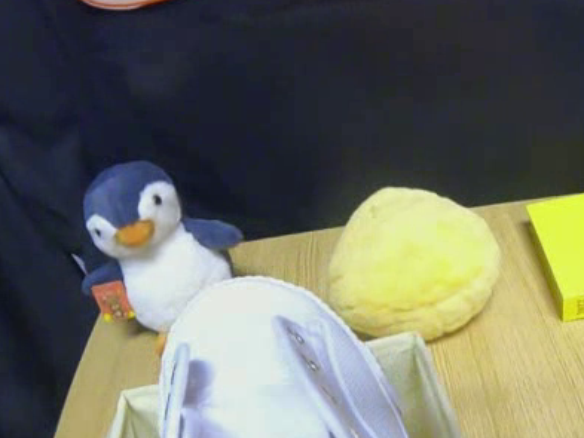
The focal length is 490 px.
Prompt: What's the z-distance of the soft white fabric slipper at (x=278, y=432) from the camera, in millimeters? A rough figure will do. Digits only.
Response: 124

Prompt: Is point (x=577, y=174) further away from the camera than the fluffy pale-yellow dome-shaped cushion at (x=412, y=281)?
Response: yes

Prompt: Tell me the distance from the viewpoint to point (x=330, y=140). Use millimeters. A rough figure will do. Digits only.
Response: 684

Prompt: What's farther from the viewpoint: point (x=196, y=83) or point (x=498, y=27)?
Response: point (x=196, y=83)

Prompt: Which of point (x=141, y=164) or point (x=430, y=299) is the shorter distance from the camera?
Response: point (x=430, y=299)

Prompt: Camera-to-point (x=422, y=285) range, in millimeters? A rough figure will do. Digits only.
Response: 394

